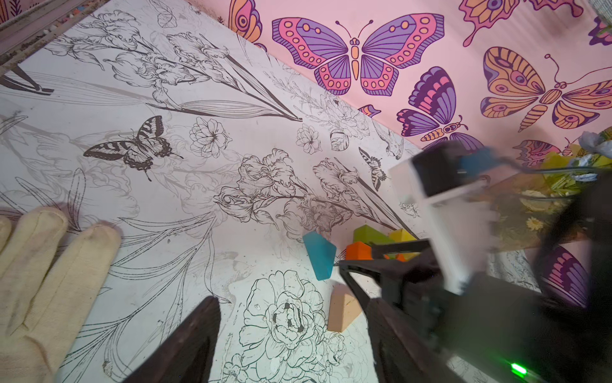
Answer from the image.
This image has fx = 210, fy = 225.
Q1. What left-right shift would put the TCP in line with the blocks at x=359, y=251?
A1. 9.1 centimeters to the right.

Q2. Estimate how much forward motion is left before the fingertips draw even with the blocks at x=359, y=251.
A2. About 17.3 centimeters.

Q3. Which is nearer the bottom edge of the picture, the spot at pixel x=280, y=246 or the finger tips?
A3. The finger tips.

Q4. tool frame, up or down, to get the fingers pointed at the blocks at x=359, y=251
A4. Down.

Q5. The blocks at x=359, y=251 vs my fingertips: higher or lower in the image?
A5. Higher.

